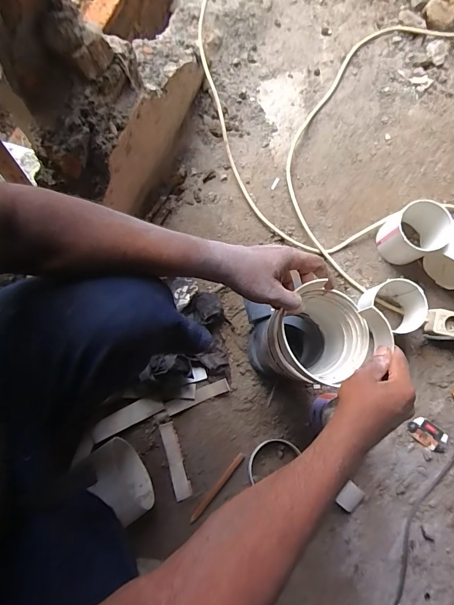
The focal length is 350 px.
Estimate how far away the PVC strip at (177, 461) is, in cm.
72.1
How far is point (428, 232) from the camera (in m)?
0.762
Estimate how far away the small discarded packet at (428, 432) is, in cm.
77.4
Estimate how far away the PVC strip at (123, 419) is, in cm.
71.8
